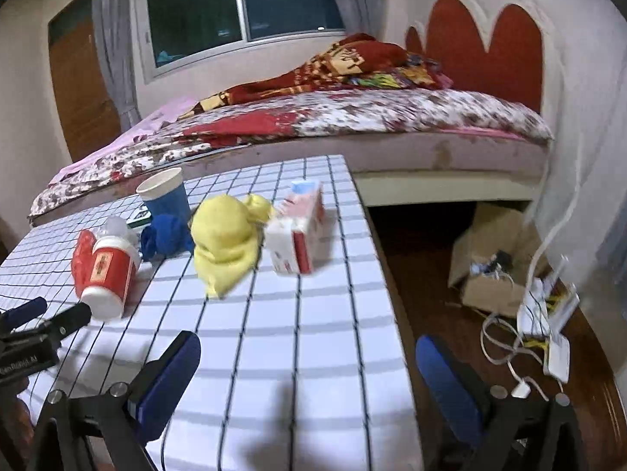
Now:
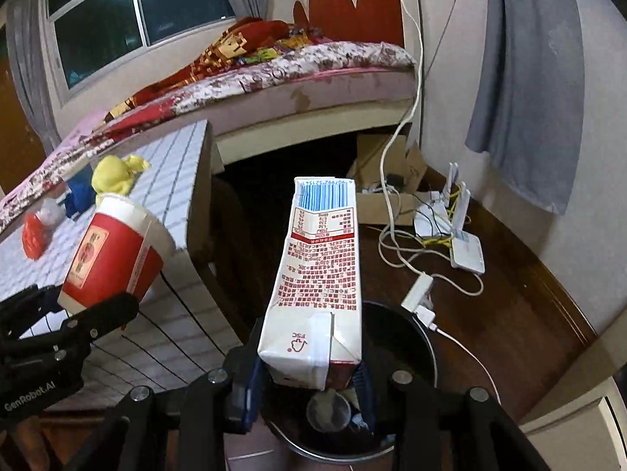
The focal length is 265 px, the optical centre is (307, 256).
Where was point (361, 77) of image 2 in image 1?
[503, 143]
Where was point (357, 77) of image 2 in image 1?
[499, 142]
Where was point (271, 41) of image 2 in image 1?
[389, 66]
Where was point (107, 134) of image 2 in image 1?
[204, 136]
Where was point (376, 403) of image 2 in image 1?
on the gripper
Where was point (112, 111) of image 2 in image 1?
[202, 102]
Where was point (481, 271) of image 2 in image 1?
[565, 380]
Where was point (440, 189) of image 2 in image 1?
[542, 277]
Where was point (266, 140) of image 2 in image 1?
[395, 192]
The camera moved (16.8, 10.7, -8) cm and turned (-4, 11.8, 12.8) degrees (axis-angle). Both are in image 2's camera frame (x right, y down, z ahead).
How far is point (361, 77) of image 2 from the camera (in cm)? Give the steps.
In image 1: (503, 143)
Lens distortion: too large to triangulate
Estimated depth: about 67.0 cm
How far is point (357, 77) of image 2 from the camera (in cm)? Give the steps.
In image 1: (499, 142)
Lens distortion: too large to triangulate
Estimated depth: about 66.8 cm
